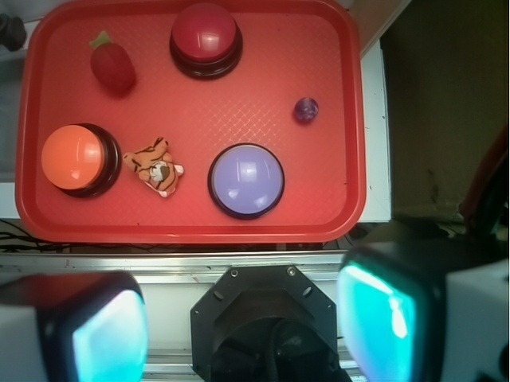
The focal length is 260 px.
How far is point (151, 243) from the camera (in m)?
0.304
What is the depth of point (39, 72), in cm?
30.8
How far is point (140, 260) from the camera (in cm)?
29.5
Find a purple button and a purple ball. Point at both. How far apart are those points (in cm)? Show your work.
Purple button: at (245, 180), depth ≈ 28.2 cm
Purple ball: at (306, 110), depth ≈ 29.4 cm
Difference in the image plane ≈ 10.5 cm
Depth difference = 29.4 - 28.2 = 1.2 cm
Straight-line distance = √(difference in the image plane² + depth difference²) = √(10.5² + 1.2²) = 10.6 cm
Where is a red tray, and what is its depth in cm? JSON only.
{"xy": [351, 119], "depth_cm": 31.2}
